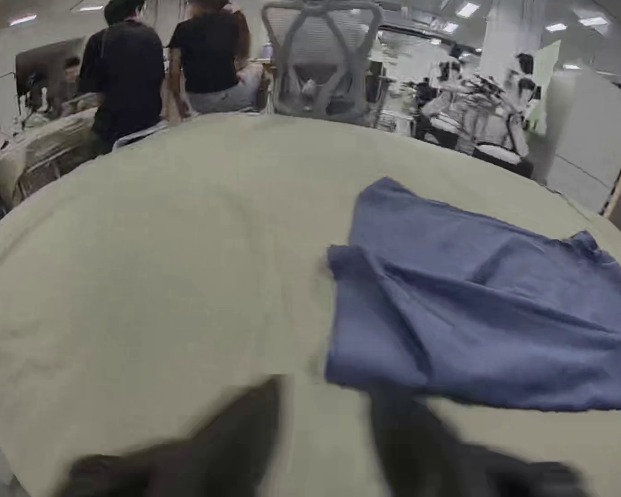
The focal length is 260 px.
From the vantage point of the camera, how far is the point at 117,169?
48.3 centimetres

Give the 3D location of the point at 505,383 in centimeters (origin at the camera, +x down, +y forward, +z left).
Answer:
(9.8, 13.9, -14.4)

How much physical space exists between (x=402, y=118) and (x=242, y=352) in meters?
2.080

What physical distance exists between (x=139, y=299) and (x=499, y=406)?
0.318m

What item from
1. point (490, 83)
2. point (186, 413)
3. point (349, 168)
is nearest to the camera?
point (186, 413)

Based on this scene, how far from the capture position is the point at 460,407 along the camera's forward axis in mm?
137

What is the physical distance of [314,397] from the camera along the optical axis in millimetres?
152

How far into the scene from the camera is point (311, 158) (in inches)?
20.94

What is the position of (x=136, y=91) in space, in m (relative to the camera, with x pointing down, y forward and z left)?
(-0.700, 0.849, 0.763)

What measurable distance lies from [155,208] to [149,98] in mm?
1021

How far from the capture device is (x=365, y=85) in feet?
3.323

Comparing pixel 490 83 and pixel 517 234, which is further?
pixel 490 83

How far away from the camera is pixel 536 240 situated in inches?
12.89

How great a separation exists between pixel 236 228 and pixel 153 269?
0.108 m

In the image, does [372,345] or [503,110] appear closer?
[372,345]

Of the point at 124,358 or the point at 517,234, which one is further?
the point at 517,234

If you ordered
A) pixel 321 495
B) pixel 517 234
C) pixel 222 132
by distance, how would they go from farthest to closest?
1. pixel 222 132
2. pixel 517 234
3. pixel 321 495

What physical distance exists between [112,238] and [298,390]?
0.295 m

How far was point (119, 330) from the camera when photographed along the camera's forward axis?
17.6cm

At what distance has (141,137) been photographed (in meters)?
0.929

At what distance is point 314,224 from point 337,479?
267mm

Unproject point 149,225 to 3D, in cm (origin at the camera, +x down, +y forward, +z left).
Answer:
(-3.3, 30.0, 21.0)

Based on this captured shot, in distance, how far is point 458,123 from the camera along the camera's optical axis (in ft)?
10.278
